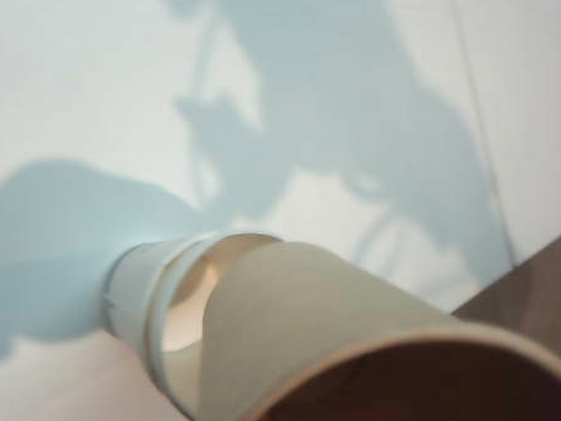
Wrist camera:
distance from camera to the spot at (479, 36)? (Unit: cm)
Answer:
43.5cm
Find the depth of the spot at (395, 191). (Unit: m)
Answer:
0.387m
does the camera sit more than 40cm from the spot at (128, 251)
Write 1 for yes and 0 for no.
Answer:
0
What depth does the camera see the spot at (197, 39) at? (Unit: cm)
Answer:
30.2cm
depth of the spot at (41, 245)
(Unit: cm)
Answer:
25.6cm
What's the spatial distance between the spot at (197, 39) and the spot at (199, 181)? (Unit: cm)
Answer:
7.5cm
